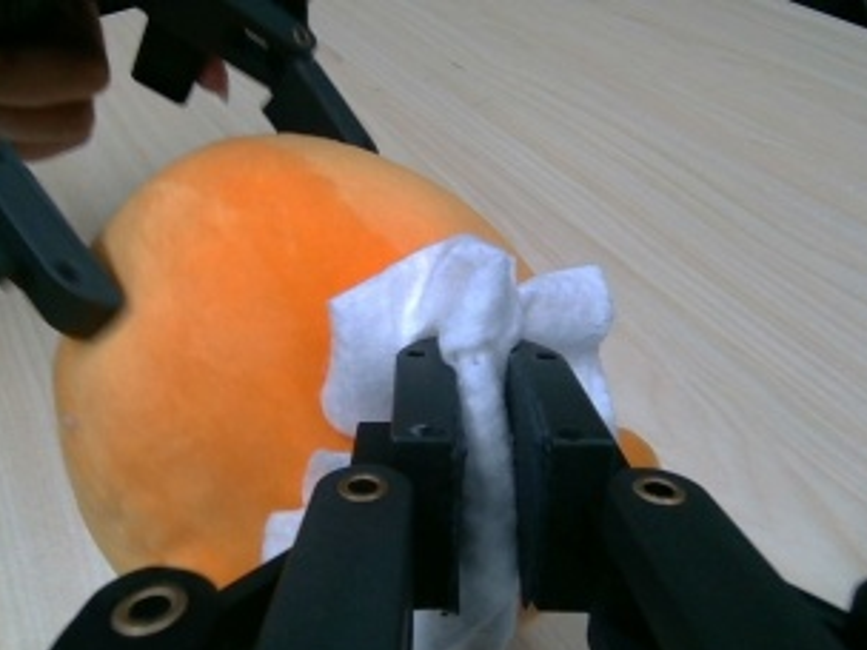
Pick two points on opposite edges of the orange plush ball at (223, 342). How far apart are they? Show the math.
Real span: about 9.6 cm
Edge pixels: (86, 523), (366, 155)
Apparent span = sqrt((366 - 86)^2 + (523 - 155)^2) = 462 px
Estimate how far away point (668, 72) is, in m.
0.39
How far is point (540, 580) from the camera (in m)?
0.08
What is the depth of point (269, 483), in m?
0.10
